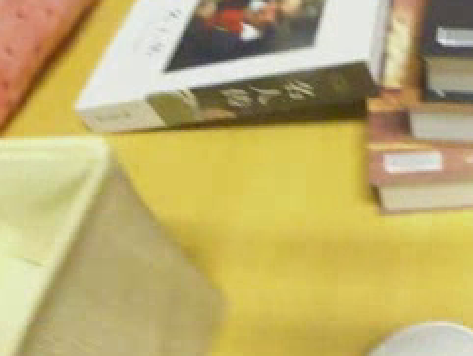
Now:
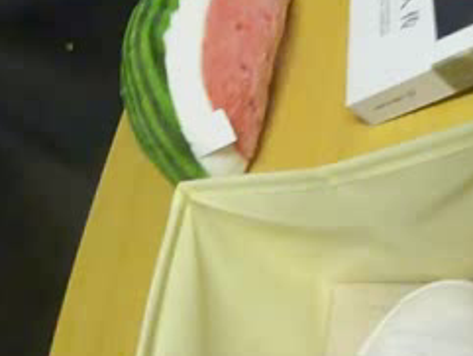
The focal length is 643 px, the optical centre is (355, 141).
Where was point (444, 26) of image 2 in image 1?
[172, 63]
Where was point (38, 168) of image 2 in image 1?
out of view
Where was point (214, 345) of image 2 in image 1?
out of view
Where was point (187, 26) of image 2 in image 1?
out of view
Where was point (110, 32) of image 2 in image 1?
out of view
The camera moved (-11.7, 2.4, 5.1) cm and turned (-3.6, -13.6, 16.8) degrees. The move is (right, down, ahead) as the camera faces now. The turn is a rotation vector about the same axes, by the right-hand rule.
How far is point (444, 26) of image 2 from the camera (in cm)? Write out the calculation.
Match in image 1: (172, 63)
Lens distortion: too large to triangulate
Depth by eye ≈ 47.5 cm
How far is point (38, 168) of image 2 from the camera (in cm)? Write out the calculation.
Match in image 1: out of view, so can't triangulate
Depth by eye ≈ 100.0 cm
